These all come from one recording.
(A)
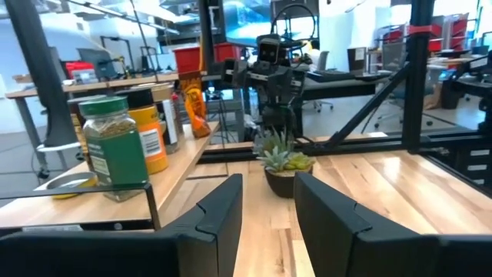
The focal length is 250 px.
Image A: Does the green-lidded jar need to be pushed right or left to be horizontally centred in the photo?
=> right
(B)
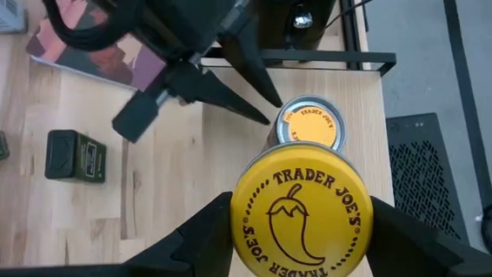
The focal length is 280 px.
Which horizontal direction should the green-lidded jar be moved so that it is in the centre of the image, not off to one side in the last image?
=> right
